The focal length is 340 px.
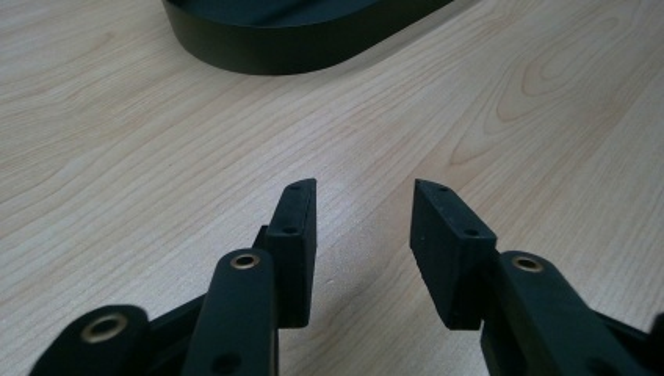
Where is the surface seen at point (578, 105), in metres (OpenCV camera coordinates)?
(0.141, -0.047, 0.193)

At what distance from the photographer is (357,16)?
0.653 feet

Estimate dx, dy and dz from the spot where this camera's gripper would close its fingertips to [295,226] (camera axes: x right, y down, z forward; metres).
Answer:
(-0.018, 0.001, -0.036)

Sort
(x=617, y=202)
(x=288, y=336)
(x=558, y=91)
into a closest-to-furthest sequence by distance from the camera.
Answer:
(x=288, y=336) < (x=617, y=202) < (x=558, y=91)

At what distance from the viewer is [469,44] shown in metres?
0.226

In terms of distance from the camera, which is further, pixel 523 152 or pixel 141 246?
pixel 523 152

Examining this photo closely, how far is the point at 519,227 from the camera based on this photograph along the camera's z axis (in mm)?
149

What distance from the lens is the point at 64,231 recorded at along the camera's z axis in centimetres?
14.4

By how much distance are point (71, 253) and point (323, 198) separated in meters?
0.107

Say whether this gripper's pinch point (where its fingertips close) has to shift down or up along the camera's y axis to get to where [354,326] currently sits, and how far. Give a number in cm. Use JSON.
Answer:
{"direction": "down", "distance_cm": 4.3}

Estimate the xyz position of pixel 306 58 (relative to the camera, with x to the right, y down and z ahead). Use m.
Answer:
(-0.015, -0.076, 0.200)

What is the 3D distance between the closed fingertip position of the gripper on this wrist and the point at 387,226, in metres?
0.039

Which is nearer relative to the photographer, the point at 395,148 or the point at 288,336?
the point at 288,336

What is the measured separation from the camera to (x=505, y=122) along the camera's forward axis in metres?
0.185

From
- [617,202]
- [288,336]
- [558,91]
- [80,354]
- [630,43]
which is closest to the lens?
[80,354]

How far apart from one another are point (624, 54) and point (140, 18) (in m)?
0.328

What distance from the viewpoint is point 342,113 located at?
18.7cm

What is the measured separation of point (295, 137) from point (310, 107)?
0.023 meters

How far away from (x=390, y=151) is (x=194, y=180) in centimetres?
9.6

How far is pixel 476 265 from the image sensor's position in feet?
0.243

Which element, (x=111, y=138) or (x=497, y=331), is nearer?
(x=497, y=331)

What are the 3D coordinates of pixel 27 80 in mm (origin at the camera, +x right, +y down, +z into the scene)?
(-178, -63, 197)

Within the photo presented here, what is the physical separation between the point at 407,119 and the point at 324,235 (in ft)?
0.271

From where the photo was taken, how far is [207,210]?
15.2cm

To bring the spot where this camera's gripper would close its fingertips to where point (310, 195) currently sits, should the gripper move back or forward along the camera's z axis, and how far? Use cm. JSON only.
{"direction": "back", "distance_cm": 1.9}

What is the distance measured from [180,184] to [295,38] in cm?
10.1

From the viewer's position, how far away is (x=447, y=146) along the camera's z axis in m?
0.175
